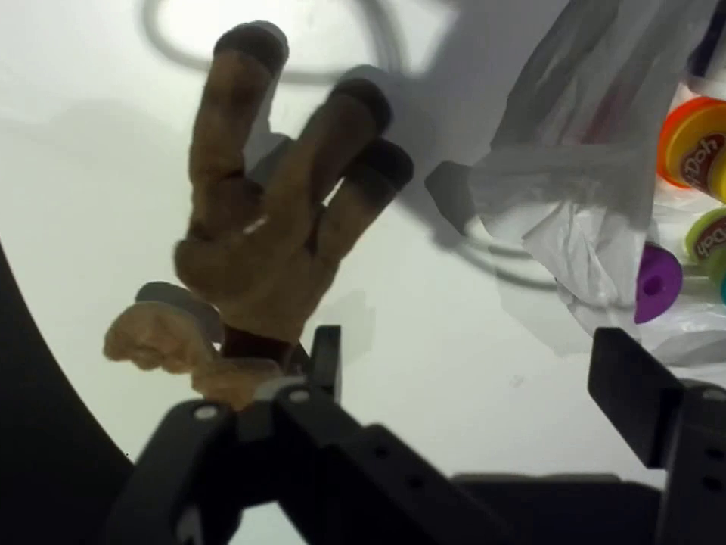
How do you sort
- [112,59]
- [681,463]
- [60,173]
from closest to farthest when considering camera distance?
[681,463] < [112,59] < [60,173]

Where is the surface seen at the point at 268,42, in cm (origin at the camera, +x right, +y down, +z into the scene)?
(-4.4, -10.8, 26.1)

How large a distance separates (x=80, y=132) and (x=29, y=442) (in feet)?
0.802

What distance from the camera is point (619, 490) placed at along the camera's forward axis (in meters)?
0.093

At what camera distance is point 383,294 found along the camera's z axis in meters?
0.349

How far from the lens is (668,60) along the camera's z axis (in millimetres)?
219

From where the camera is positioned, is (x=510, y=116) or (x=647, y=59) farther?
(x=510, y=116)

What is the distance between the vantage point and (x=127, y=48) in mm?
269

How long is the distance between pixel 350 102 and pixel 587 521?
0.216m

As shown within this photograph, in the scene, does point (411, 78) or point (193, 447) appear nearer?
point (193, 447)

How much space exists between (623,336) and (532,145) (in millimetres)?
147

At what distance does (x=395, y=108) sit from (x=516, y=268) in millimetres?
126

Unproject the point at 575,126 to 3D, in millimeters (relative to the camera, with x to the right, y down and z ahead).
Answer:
(97, -66, 252)

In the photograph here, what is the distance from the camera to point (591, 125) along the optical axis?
24.7 cm

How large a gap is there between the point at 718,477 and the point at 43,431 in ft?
1.405

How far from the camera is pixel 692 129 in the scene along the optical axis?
0.941 ft

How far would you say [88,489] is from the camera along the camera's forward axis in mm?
430

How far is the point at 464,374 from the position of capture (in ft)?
1.265

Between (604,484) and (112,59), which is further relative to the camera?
(112,59)

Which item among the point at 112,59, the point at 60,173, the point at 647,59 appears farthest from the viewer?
the point at 60,173

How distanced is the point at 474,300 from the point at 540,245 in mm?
76

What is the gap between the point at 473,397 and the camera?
39.6 centimetres

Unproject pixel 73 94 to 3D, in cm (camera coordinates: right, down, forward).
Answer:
(-14.4, -8.9, 27.9)
